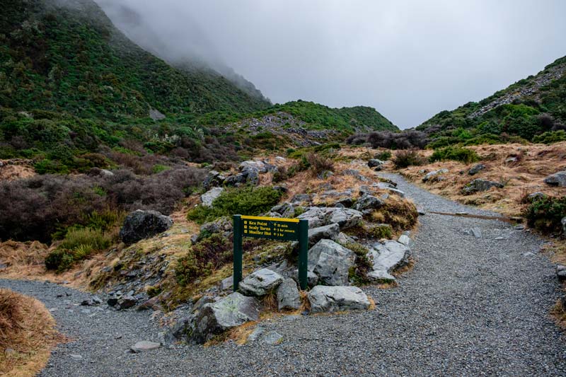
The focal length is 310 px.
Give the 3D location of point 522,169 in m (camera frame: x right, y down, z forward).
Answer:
(9.17, -0.73, 11.87)

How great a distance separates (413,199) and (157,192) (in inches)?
394

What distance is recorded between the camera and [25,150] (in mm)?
16797

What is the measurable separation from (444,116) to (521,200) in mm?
38293

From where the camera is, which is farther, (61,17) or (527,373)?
(61,17)

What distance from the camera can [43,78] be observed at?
38.5m

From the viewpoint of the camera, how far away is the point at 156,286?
21.8 ft

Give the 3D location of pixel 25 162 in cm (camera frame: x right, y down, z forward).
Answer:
(-1291, -131, 1555)

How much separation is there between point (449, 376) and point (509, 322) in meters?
1.53

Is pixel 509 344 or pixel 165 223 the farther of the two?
pixel 165 223

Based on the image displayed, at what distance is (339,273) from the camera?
5105 millimetres

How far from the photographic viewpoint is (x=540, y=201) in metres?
7.37

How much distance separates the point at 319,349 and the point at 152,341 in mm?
2693

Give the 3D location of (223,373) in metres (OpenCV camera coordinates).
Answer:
(-0.65, 2.01, 3.37)

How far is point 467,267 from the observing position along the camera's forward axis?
5781 millimetres

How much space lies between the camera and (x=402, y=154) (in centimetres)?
1919

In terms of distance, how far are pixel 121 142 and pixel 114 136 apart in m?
1.32

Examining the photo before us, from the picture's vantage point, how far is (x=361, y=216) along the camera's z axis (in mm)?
6910

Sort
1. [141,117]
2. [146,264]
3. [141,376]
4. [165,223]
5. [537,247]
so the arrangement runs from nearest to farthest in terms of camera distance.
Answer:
[141,376], [537,247], [146,264], [165,223], [141,117]

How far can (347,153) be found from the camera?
2511 centimetres

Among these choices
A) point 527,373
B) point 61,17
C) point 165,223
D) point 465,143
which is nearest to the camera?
point 527,373

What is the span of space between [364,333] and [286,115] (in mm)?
50207

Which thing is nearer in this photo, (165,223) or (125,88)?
(165,223)
